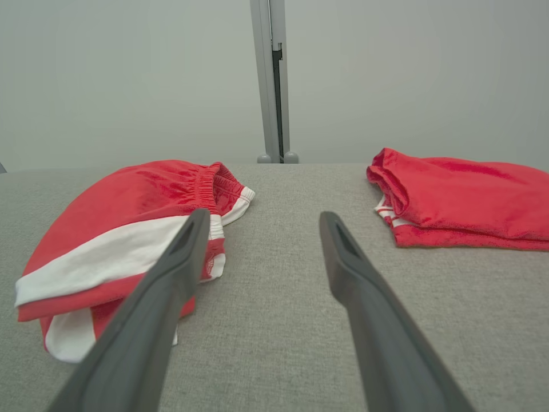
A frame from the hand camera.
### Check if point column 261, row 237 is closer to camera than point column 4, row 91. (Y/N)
Y

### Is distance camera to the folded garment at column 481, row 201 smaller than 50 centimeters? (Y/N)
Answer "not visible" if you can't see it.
Y

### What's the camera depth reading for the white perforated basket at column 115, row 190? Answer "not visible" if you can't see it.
not visible

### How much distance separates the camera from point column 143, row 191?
22.2 centimeters

